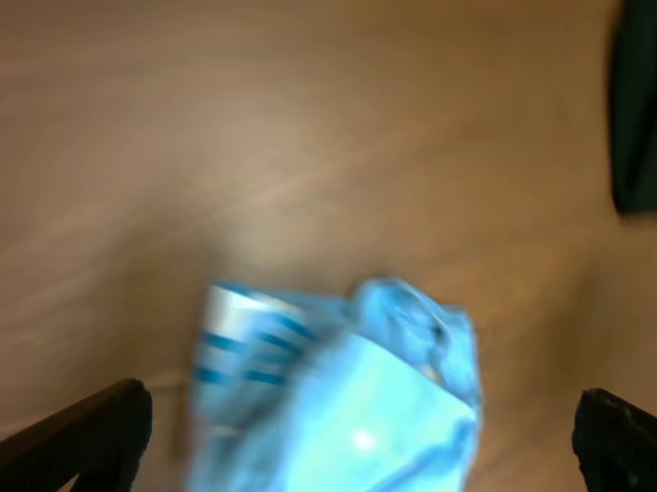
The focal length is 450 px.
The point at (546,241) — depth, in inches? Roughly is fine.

I'd say 15 in.

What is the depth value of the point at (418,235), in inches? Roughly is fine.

Roughly 14 in.

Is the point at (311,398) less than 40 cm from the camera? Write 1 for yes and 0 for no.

1

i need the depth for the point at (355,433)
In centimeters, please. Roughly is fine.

About 29 cm from the camera.

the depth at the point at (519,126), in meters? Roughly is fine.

Close to 0.39 m.

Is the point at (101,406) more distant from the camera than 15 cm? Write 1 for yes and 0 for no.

0

